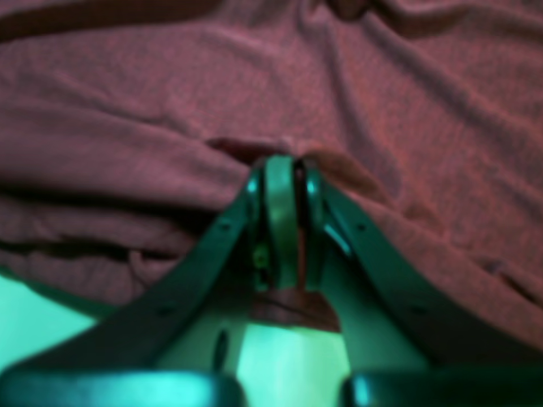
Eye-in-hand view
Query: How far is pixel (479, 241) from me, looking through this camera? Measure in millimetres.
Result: about 135 millimetres
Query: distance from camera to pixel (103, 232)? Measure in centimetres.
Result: about 14.4 centimetres
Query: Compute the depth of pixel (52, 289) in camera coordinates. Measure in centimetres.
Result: about 14.9 centimetres
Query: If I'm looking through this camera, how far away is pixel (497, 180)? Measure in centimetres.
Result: about 14.1 centimetres
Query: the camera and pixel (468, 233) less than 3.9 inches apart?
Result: no
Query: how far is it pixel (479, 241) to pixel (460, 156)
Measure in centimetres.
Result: about 4.3 centimetres
